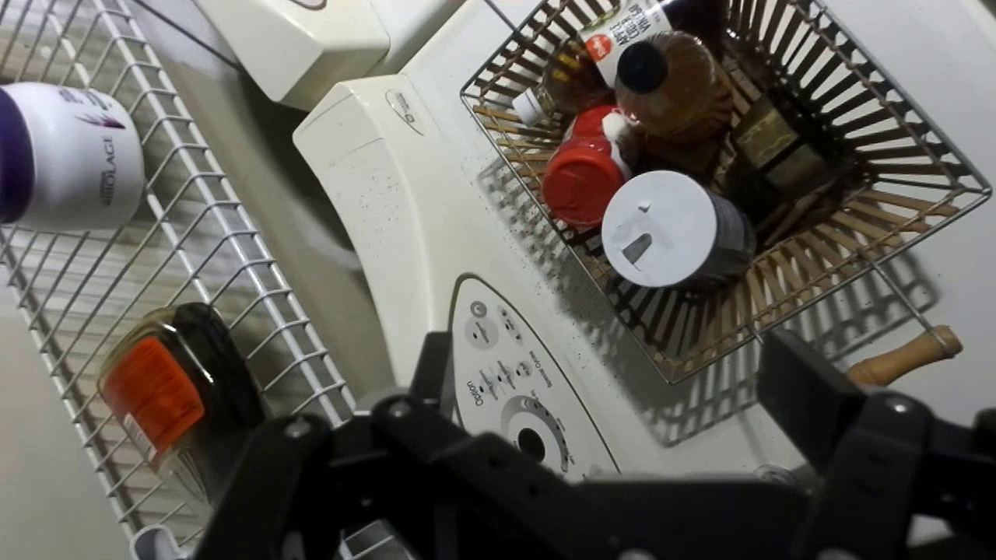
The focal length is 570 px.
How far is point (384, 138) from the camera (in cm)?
61.3
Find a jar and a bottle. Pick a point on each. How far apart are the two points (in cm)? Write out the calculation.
Jar: pixel (78, 160), depth: about 37.9 cm
Bottle: pixel (176, 389), depth: about 34.4 cm
Difference across the image: about 16.8 cm
Depth difference = 37.9 - 34.4 = 3.5 cm
Straight-line distance = sqrt(difference across the image^2 + depth difference^2) = sqrt(16.8^2 + 3.5^2) = 17.2 cm
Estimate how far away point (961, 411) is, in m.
0.47
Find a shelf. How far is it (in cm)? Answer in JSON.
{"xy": [257, 268], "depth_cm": 38.6}
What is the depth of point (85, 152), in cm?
38.1
